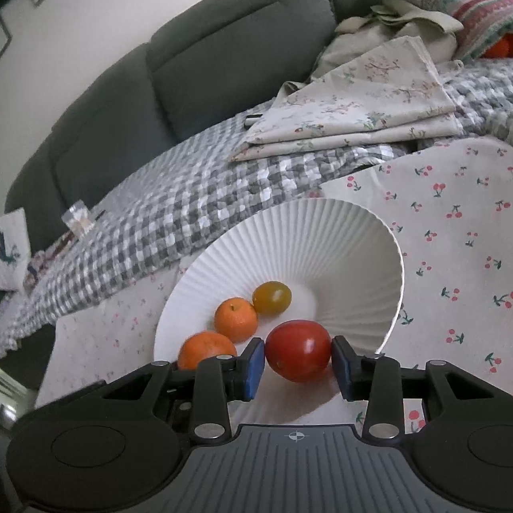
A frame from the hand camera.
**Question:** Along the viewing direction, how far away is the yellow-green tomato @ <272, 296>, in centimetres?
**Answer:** Approximately 23.9 centimetres

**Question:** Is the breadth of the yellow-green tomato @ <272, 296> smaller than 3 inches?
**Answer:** Yes

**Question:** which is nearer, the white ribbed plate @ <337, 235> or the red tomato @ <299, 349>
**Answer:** The red tomato

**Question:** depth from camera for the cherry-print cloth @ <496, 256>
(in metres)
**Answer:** Approximately 0.183 metres

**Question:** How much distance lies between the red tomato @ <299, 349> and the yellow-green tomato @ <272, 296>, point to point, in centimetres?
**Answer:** Approximately 11.0 centimetres

